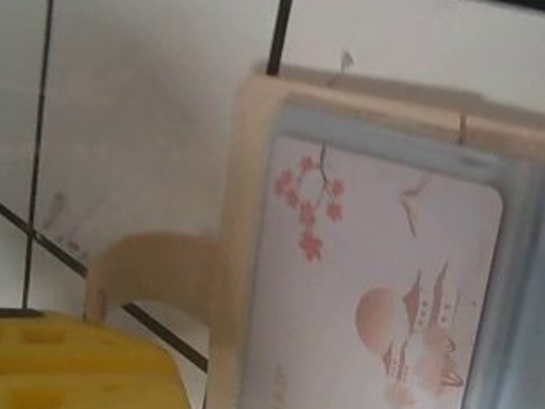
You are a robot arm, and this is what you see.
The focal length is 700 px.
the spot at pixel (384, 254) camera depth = 125mm.
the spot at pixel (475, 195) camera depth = 111mm.
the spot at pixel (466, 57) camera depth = 121mm.
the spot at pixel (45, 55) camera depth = 228mm.
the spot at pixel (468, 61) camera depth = 121mm.
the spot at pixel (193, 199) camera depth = 178mm.
